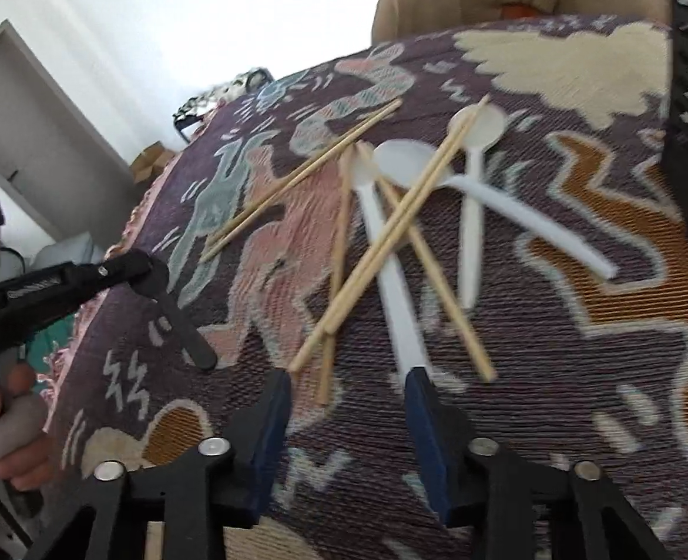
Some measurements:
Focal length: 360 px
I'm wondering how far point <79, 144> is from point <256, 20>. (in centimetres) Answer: 158
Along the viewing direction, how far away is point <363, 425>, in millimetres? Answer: 139
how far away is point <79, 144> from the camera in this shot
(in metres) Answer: 1.95
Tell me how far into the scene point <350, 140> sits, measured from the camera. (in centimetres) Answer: 25
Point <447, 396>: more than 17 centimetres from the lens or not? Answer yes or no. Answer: no
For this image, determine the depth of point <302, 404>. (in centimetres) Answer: 16
